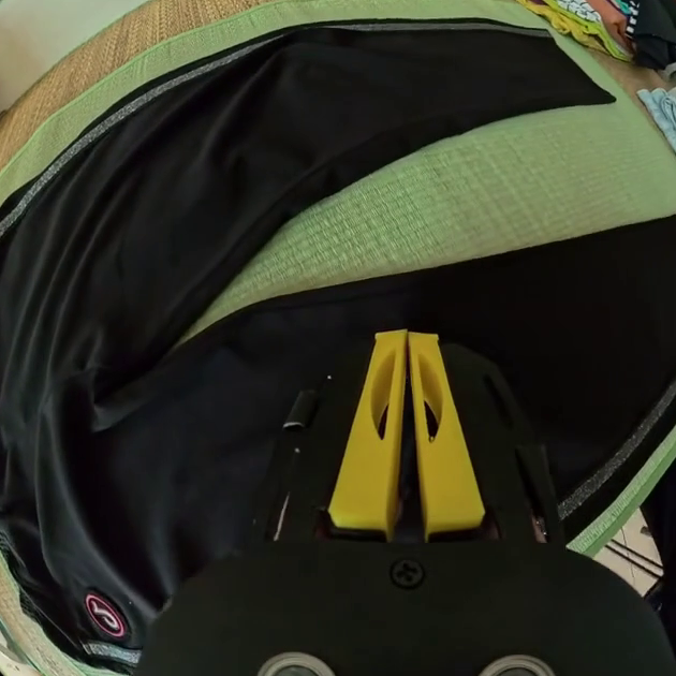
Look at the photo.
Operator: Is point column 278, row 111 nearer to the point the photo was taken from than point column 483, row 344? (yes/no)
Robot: no
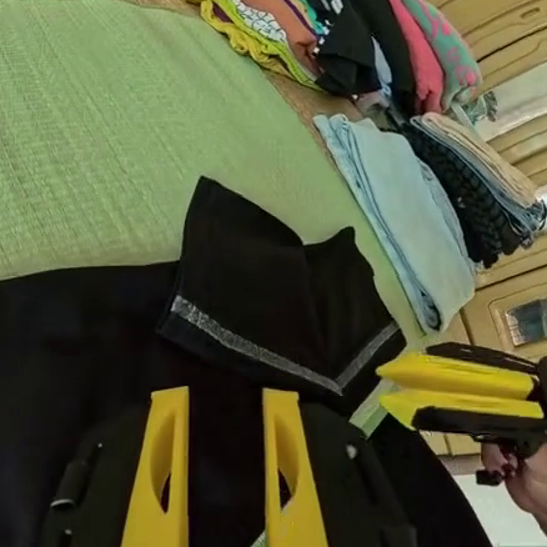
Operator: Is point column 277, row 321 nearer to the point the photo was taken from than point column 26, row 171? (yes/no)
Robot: no
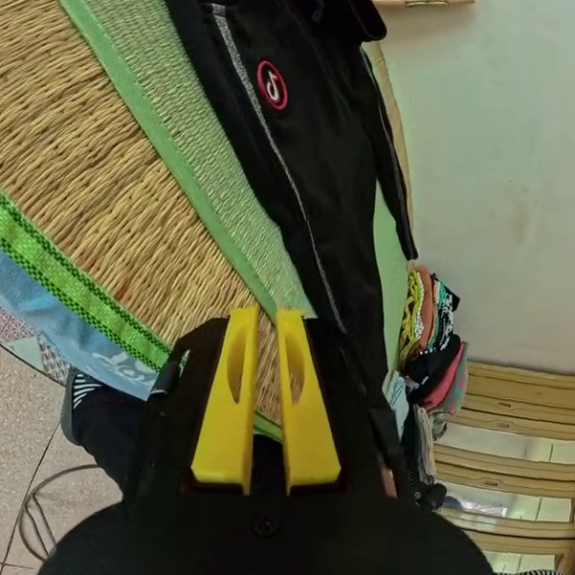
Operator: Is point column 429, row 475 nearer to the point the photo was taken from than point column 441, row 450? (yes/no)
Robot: yes
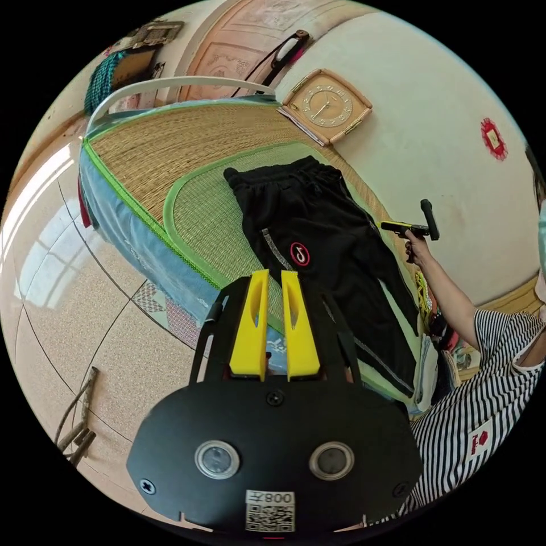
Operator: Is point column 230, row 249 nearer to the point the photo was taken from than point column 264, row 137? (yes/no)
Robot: yes
